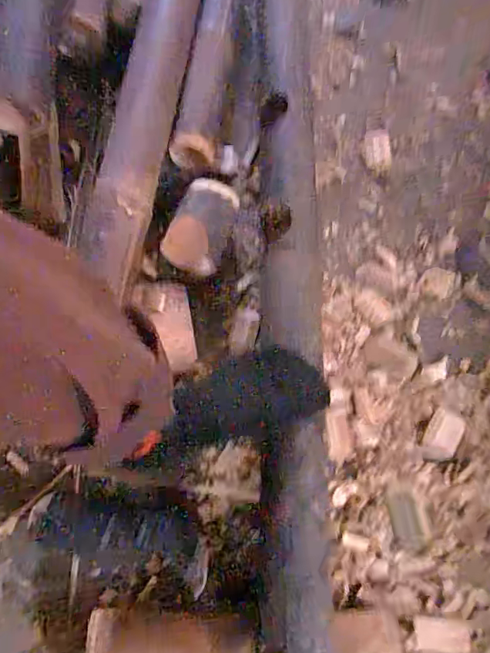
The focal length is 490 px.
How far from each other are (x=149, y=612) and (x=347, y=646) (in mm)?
207

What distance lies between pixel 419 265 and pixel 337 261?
10.8 cm

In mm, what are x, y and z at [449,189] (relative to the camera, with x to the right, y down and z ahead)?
(275, -184, 654)

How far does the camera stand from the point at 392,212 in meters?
0.650

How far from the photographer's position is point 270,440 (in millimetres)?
552

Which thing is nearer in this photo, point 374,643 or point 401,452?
point 374,643

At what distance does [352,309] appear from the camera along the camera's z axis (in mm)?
608

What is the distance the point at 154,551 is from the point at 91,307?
0.275 metres

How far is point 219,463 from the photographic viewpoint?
554 mm

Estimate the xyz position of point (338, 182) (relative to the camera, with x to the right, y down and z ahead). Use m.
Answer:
(0.125, -0.192, 0.650)

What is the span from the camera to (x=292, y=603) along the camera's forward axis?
51.2cm

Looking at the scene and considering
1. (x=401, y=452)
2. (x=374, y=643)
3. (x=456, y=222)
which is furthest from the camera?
(x=456, y=222)

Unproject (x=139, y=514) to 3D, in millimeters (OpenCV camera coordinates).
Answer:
(-117, 210, 543)

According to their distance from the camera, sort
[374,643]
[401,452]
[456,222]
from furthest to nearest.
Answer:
[456,222], [401,452], [374,643]

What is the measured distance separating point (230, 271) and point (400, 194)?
0.260m

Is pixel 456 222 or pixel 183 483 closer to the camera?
pixel 183 483

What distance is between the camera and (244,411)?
553 millimetres

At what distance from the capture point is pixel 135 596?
518 millimetres

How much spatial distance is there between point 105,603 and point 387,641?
0.296 meters

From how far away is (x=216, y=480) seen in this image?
0.551 meters

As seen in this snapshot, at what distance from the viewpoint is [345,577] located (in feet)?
1.711

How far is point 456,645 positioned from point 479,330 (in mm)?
349
